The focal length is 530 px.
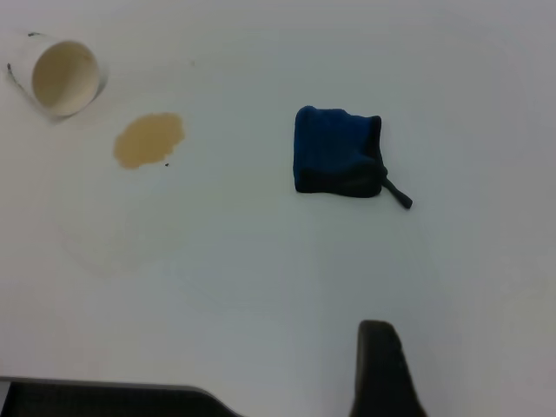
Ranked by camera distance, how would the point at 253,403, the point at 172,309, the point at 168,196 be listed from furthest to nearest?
the point at 168,196
the point at 172,309
the point at 253,403

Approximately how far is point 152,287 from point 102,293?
48mm

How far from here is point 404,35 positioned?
2.289ft

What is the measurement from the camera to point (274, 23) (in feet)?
2.386

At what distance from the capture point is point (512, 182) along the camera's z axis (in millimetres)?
562

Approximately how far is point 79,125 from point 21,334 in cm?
26.2

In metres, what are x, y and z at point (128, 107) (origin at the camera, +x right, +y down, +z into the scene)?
(-0.180, -0.131, 0.657)

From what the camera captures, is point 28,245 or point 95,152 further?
point 95,152

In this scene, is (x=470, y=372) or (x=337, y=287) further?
(x=337, y=287)

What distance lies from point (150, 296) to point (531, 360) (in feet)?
1.148

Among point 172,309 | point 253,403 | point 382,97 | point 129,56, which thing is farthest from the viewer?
point 129,56

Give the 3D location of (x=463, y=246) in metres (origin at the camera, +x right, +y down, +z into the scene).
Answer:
(0.188, 0.033, 0.525)

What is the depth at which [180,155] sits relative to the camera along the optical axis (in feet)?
2.005

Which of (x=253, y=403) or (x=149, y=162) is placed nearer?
(x=253, y=403)

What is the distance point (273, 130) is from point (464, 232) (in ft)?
0.792

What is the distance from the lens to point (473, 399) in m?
0.447

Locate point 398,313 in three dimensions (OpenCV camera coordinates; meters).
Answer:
(0.116, 0.093, 0.491)

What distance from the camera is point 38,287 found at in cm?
52.9

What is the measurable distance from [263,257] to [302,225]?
54 millimetres

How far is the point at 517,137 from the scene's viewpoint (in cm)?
59.4

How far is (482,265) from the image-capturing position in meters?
0.513

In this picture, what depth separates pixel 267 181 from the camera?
0.583 m

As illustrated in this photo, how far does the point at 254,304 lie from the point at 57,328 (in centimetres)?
18.7
